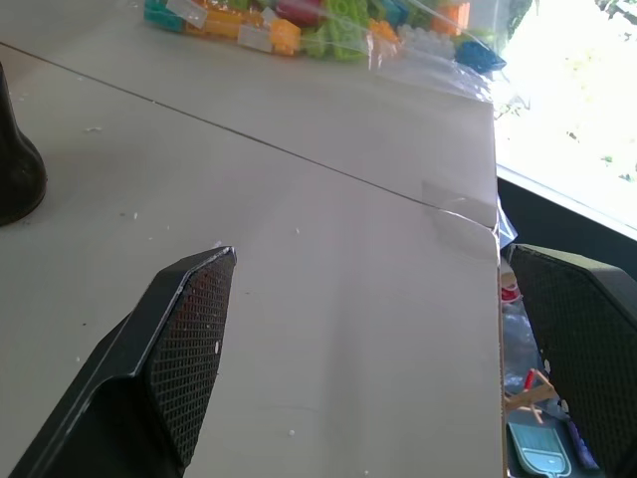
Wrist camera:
Which would the camera see as farther away: the point at (x=499, y=290) or the point at (x=326, y=331)?
Answer:
The point at (x=499, y=290) is more distant.
Tell me if the point at (x=314, y=430) is farther away than the point at (x=428, y=245). (yes/no)
Answer:
no
Checking: how far is the point at (x=227, y=42) from the point at (x=428, y=245)?
Answer:
About 28.0 centimetres apart.
distance from camera to the point at (x=617, y=391)?
Answer:
Looks like 6.4 centimetres.
Need depth of the point at (x=82, y=91) from the camera.
Answer:
I'd estimate 29.4 centimetres.
please estimate depth for the point at (x=227, y=42)
Answer:
It's roughly 38.7 centimetres from the lens.
